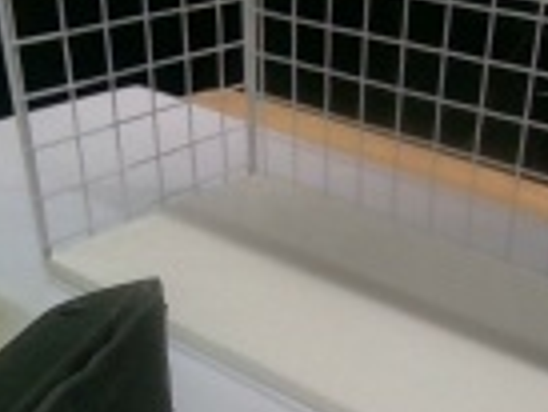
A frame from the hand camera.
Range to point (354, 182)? About 58.8 centimeters.
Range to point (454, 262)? About 46.0 centimeters.
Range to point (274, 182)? About 56.1 centimeters.
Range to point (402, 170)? About 61.8 centimeters.
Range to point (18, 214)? About 55.7 centimeters.
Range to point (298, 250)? About 47.7 centimeters.
